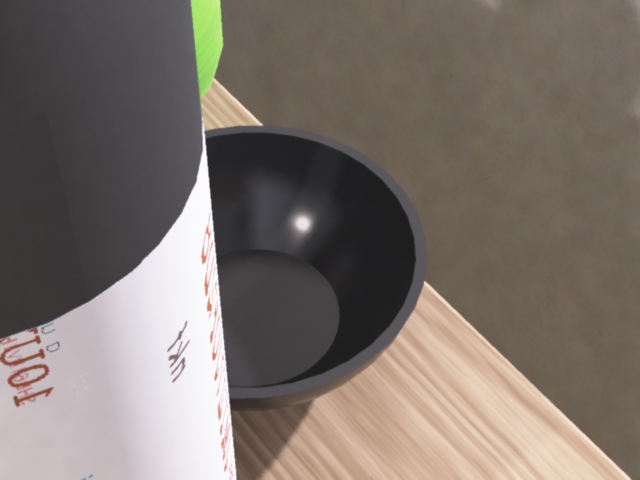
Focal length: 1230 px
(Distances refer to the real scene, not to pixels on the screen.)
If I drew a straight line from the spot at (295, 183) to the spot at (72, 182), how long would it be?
Approximately 8.3 in.
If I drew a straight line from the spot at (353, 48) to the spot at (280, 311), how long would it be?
Approximately 24.3 in.
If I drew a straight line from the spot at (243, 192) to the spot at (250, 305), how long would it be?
Approximately 1.4 in.
